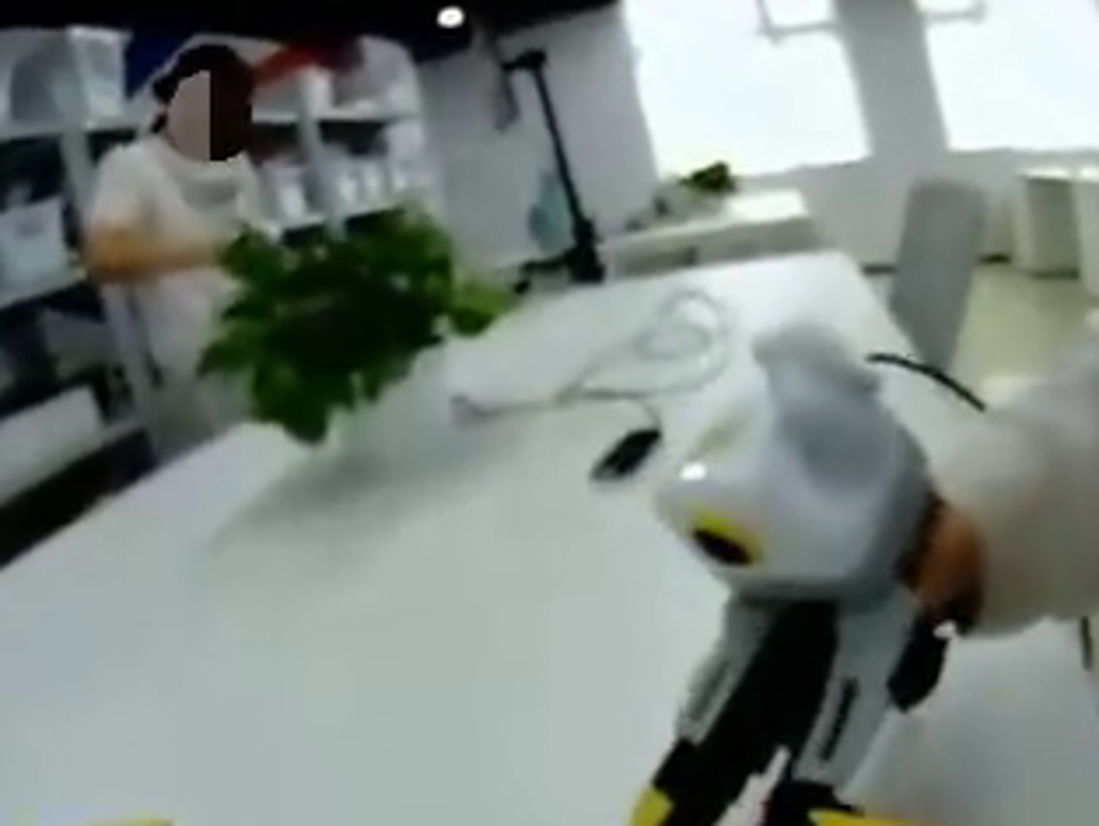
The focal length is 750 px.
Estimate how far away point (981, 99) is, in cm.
371.5
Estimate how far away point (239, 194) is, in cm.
153.5
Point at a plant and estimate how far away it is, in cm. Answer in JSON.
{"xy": [337, 309], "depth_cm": 74.7}
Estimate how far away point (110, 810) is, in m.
0.384
